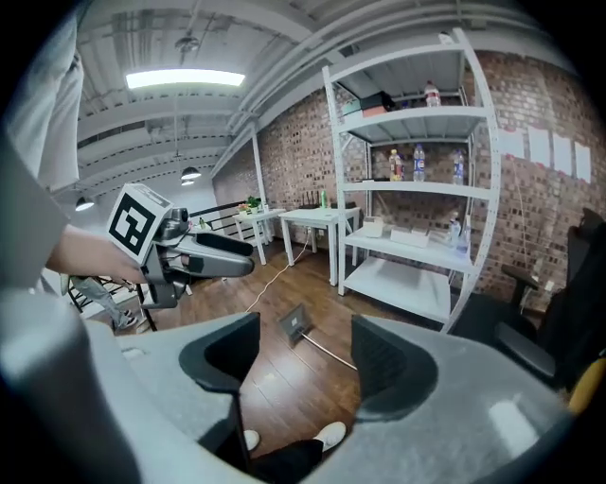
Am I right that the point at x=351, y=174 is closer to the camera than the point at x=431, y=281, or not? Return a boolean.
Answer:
false
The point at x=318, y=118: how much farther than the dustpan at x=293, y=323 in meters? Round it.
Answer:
around 0.5 m
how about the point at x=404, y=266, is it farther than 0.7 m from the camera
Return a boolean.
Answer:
true
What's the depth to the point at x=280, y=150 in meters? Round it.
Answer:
around 2.1 m
